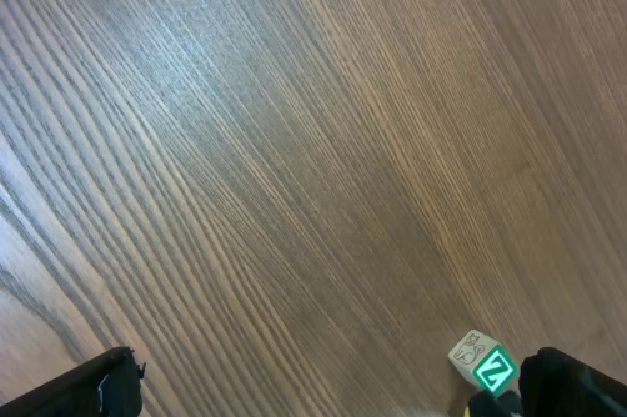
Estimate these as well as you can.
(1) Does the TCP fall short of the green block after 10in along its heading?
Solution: no
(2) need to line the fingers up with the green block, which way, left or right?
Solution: right
